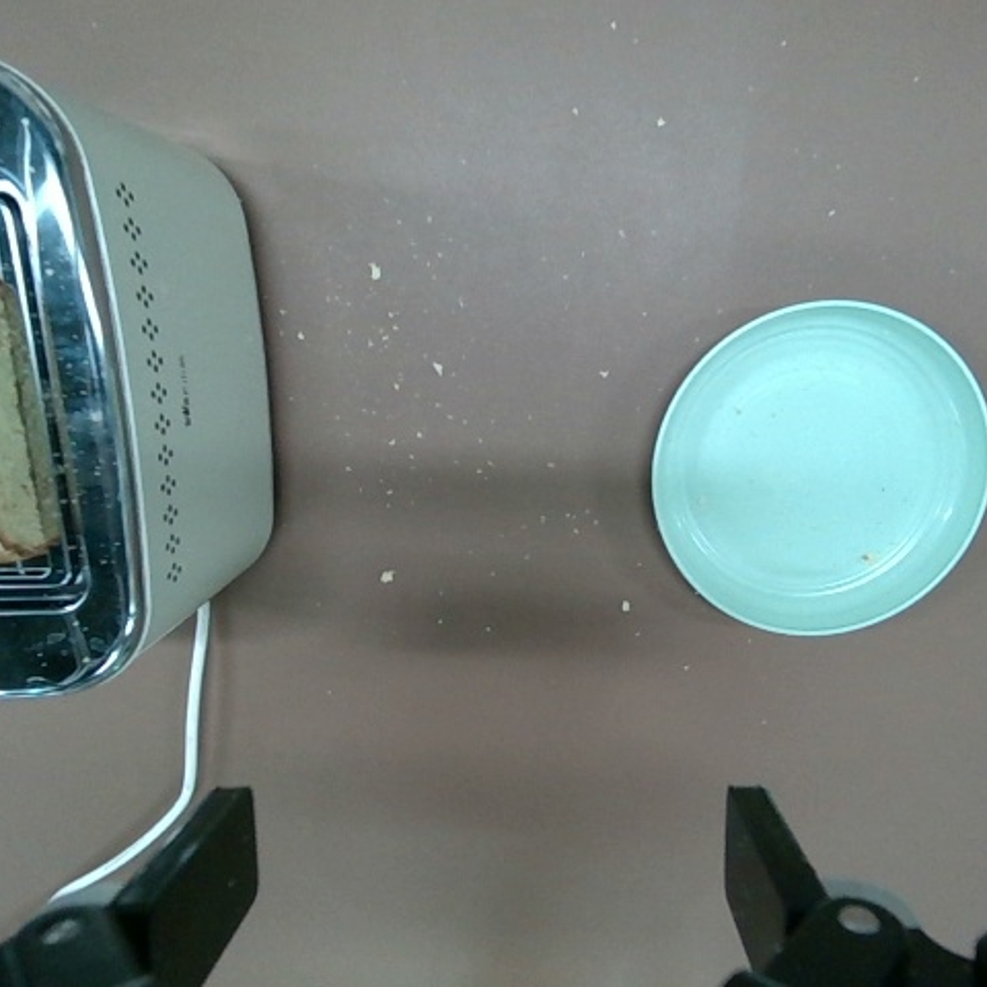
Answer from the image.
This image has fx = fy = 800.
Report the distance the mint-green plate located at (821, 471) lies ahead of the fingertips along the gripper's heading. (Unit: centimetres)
approx. 32.3cm
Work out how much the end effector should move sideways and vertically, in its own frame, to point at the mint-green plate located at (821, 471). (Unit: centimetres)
right: 17.8cm and up: 5.3cm
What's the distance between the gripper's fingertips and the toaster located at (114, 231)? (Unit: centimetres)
approx. 26.6cm
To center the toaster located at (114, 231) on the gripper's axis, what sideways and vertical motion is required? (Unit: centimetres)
left: 15.5cm and up: 15.3cm
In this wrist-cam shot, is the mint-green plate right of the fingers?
yes
